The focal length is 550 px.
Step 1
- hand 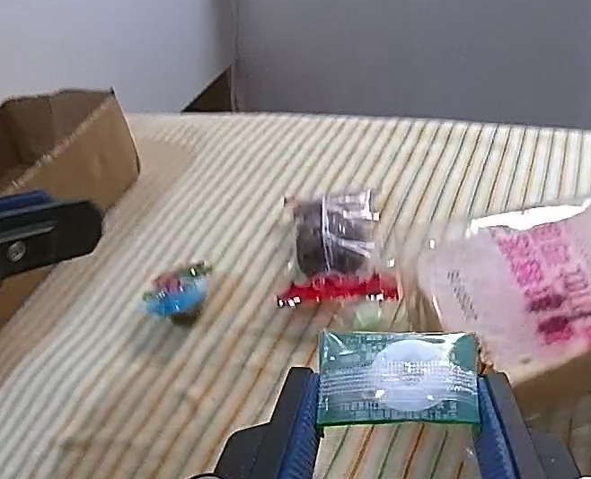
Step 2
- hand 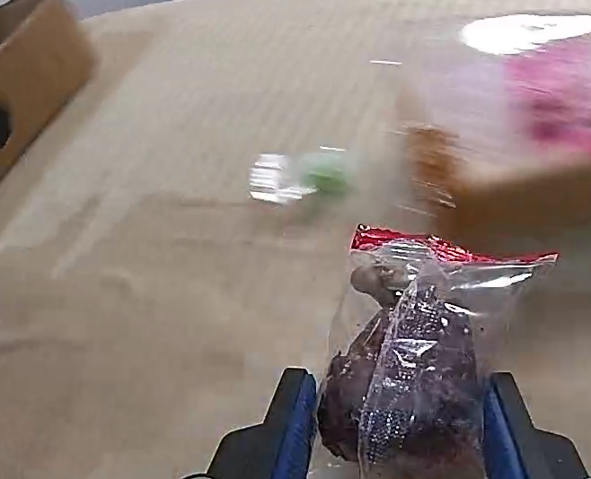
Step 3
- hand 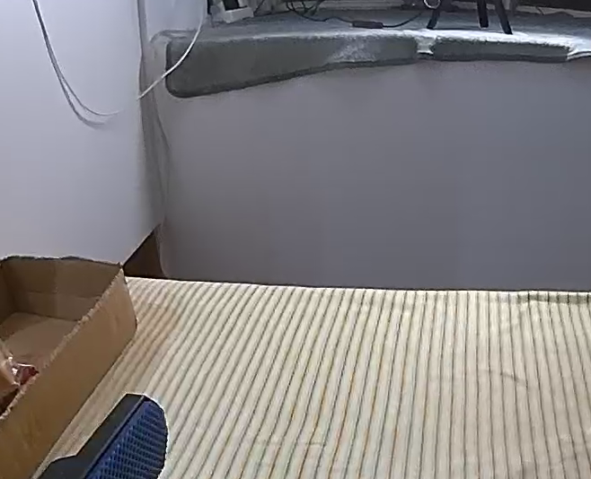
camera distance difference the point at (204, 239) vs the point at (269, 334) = 22.0 inches
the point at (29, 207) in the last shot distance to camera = 24.8 inches
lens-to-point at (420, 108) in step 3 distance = 32.5 inches
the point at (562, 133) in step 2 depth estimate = 5.8 inches
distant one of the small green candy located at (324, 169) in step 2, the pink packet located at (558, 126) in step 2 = The small green candy
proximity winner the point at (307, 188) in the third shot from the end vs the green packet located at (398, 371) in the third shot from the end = The green packet located at (398, 371) in the third shot from the end
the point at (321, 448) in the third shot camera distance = 13.3 inches
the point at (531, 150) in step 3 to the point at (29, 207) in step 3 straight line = 29.0 inches
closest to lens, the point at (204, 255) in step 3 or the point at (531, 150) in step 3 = The point at (531, 150) in step 3
